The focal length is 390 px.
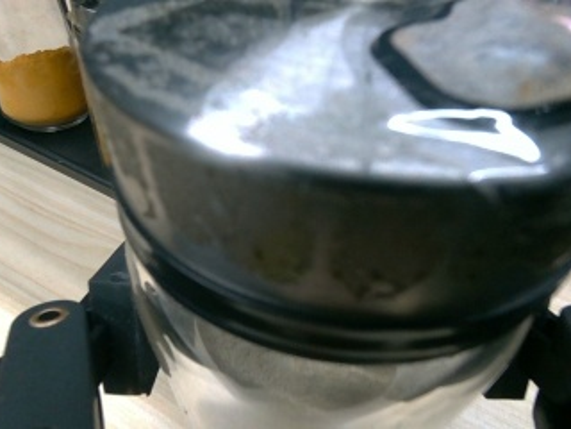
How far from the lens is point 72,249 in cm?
22.3

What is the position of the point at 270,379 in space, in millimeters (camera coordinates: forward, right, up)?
(61, -2, -26)

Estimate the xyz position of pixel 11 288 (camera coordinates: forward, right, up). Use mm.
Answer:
(201, -148, -40)

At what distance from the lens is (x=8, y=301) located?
19.6 centimetres

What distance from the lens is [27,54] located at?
0.794 ft

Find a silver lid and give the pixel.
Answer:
[350,179]

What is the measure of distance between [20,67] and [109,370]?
25.5 cm

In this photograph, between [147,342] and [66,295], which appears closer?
[147,342]

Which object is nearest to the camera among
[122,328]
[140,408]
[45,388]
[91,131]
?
[45,388]

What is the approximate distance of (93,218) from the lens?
9.49 inches

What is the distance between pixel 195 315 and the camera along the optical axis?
0.198 ft

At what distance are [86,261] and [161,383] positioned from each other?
3.42 inches

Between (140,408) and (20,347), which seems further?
(140,408)

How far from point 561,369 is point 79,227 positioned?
0.795 feet

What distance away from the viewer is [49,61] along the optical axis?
0.25 meters

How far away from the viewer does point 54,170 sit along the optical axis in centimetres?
26.8

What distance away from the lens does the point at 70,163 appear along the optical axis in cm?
25.6

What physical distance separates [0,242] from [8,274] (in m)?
0.03
